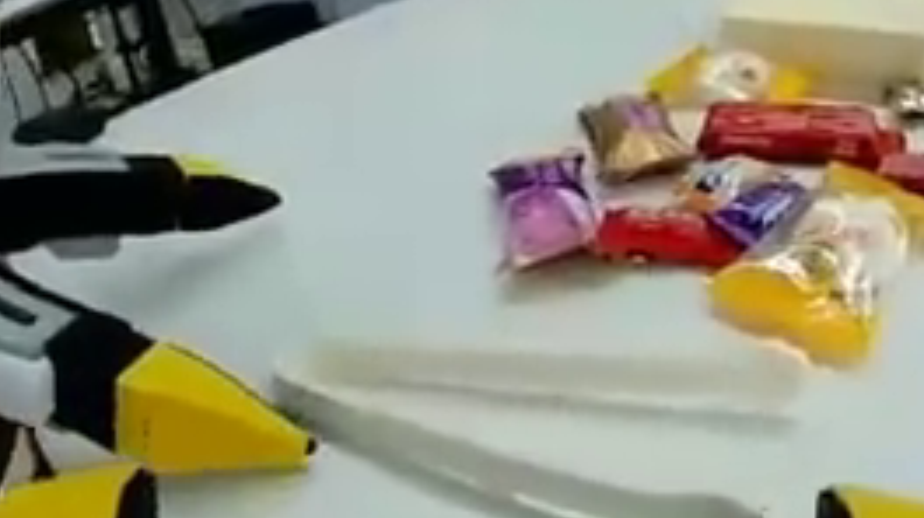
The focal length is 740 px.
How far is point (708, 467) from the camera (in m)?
0.15
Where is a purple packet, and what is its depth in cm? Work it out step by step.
Location: (547, 204)
Edge pixels: (501, 217), (594, 202)
Size in the image = √((594 − 501)² + (217 − 202)²) = 94 px
Physical size ≈ 3.2 cm
Distance = focal length × physical size ÷ size in the image = 740 × 3.2 ÷ 94 = 25.2 cm
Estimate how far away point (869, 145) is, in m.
0.24
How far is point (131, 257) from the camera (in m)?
0.32
